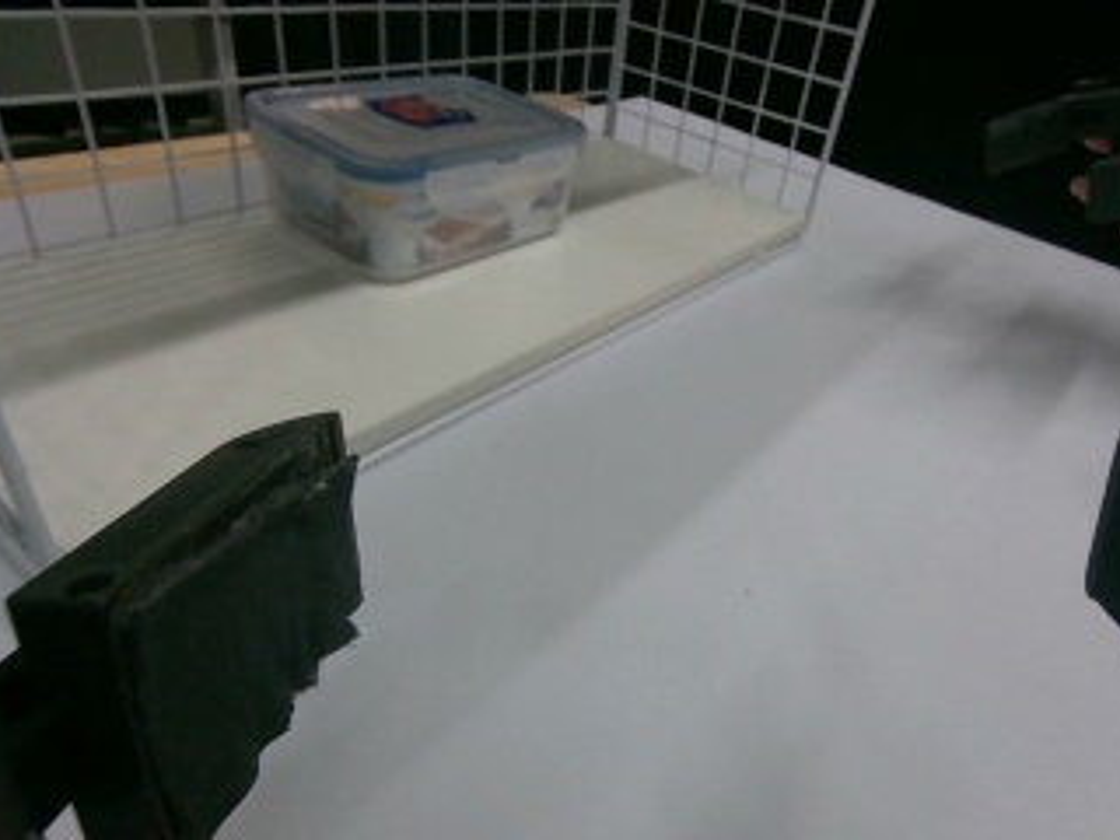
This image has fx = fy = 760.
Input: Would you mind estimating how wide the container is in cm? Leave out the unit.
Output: 12.5
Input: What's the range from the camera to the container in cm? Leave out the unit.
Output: 27.5
